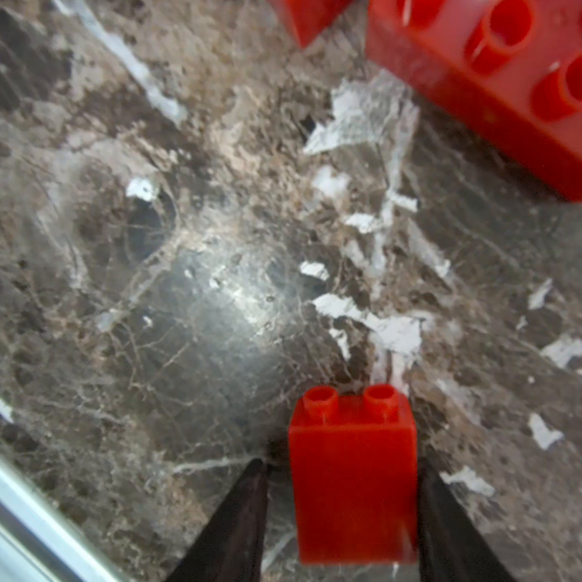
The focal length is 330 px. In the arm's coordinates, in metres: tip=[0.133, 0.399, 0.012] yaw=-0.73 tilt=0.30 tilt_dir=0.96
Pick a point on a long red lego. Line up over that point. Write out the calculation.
Long red lego: pixel (351, 434)
Going straight down, the gripper lands at: (337, 476)
Offset right in the picture ≈ 0.003 m
Offset up in the picture ≈ 0.020 m
Picture right, in the arm's axes = (cos(yaw), sin(yaw)) = (cos(-0.73), sin(-0.73)) = (0.745, -0.667)
Picture up, in the arm's axes = (-sin(yaw), cos(yaw)) = (0.667, 0.745)
Move = offset right × picture right + offset up × picture up = 0.003 × (0.745, -0.667) + 0.020 × (0.667, 0.745) = (0.016, 0.013) m
Goal = tip + move = (0.133, 0.399) + (0.016, 0.013) = (0.149, 0.412) m
Length of the move = √(0.016² + 0.013²) = 0.021 m
Lined up before moving (within 0.02 m)? 0.021 ≥ 0.02, so no
